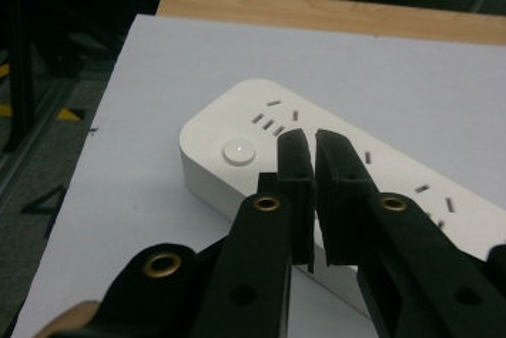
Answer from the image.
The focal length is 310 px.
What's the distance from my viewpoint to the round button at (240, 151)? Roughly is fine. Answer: Approx. 14 centimetres.
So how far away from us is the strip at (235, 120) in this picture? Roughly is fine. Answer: Approx. 15 centimetres.
